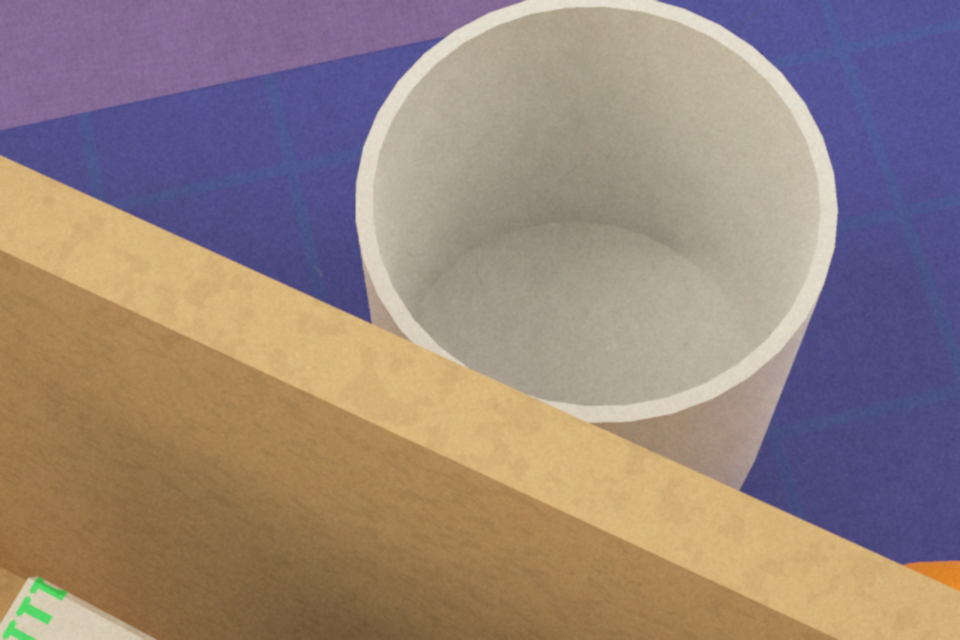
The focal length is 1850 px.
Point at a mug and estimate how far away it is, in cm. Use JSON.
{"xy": [604, 220], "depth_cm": 43.0}
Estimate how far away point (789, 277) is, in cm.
36.7
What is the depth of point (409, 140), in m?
0.36
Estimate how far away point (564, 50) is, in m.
0.36
